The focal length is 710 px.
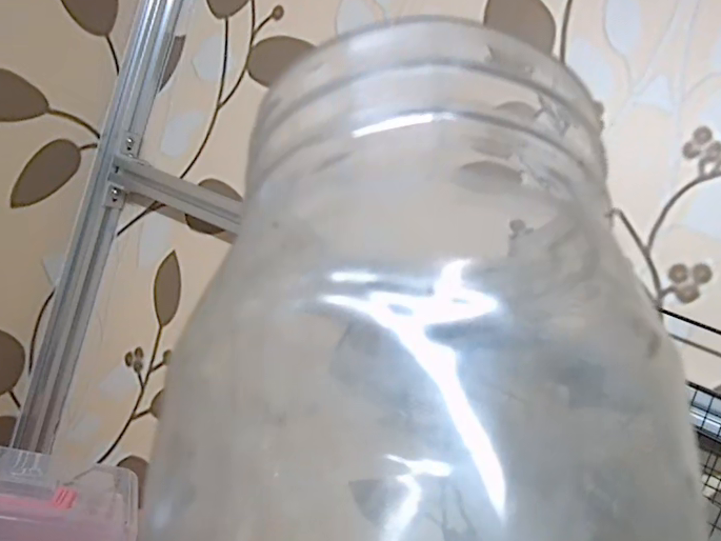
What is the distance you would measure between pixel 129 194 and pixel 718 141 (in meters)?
0.699

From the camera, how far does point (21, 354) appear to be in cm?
92.7

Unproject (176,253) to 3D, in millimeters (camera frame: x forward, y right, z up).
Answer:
(899, -223, 19)

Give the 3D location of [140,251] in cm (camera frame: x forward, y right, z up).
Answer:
(93.0, -27.5, 2.2)

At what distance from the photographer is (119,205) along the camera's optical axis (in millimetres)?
950

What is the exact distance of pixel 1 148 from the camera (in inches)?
32.74

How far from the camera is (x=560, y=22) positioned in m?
0.680

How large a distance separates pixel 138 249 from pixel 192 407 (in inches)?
34.79

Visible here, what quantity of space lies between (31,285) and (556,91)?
91.0 centimetres

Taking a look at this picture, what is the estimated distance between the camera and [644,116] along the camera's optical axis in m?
0.628

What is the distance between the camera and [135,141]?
3.083ft

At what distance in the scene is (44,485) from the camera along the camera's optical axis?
74.4 centimetres

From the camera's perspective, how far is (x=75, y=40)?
863 millimetres

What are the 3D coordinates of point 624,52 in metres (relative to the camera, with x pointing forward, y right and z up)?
(0.644, 0.247, 0.188)

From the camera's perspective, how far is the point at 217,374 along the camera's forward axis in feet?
0.287
